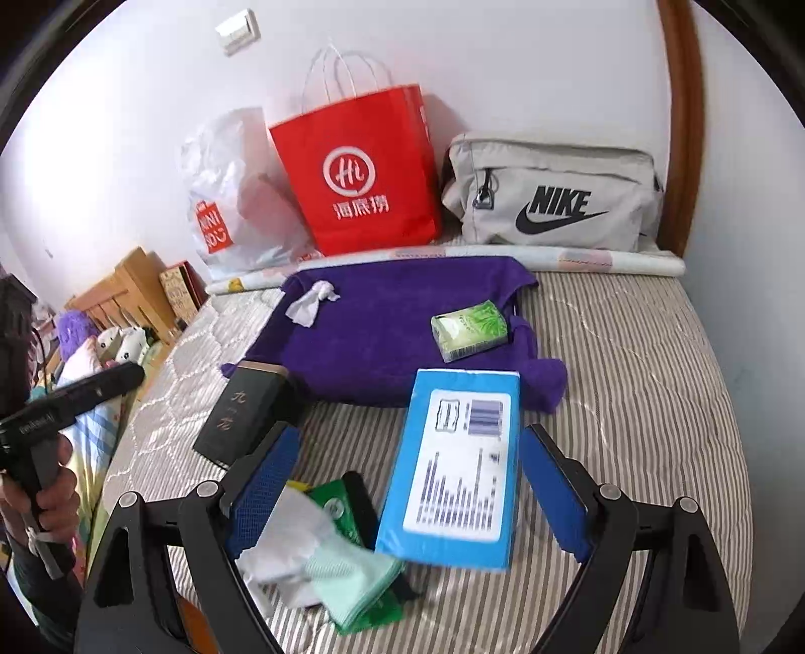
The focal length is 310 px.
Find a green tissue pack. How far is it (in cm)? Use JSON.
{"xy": [471, 330], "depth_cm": 32.7}
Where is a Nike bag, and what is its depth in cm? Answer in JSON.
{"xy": [521, 191], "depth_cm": 37.9}
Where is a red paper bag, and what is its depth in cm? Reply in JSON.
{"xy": [356, 157], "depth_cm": 40.3}
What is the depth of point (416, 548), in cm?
16.9
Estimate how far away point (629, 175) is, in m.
0.322
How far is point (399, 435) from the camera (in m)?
0.295
